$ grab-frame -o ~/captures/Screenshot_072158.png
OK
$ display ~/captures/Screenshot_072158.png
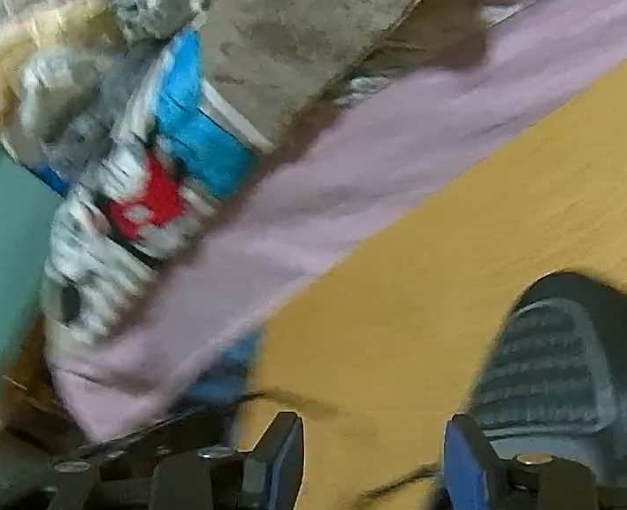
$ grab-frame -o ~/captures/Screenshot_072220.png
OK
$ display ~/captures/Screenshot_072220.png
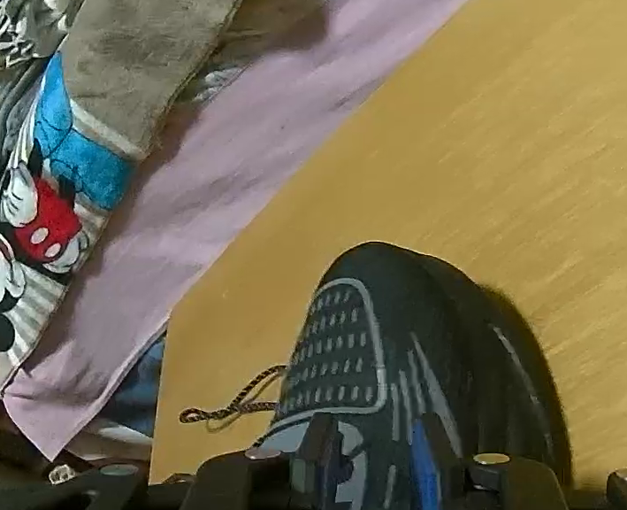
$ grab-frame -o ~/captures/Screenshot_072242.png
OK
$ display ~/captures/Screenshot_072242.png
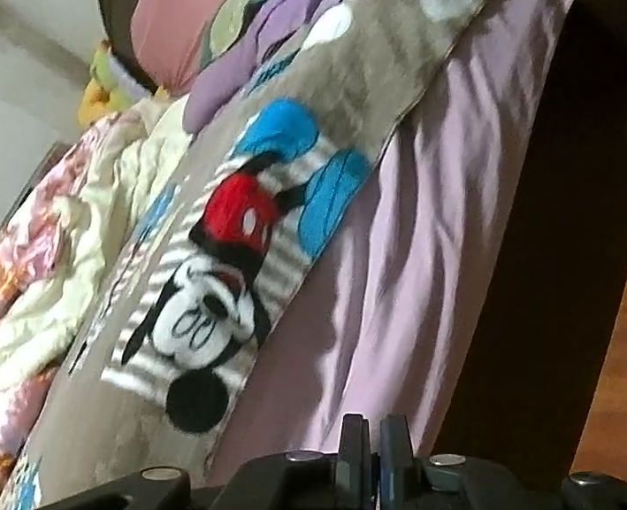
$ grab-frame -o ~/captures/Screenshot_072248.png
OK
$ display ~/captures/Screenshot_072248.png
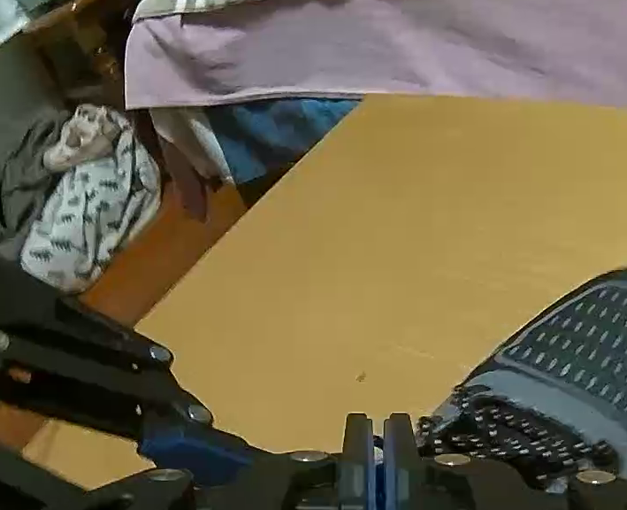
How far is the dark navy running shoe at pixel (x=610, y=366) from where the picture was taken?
The depth is 7.9 inches.
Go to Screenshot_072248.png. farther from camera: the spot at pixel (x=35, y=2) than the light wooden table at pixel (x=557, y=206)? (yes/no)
Yes
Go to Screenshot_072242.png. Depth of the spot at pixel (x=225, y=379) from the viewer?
Maybe 23.9 inches.
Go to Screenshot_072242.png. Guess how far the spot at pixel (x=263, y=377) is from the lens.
About 24.7 inches.
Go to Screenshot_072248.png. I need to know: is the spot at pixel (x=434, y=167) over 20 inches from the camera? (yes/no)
No
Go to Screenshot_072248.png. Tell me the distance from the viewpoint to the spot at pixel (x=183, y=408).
I'd say 7.0 inches.
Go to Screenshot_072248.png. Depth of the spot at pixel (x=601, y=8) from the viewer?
17.1 inches.
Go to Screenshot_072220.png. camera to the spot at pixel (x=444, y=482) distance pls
Looks like 3.9 inches.
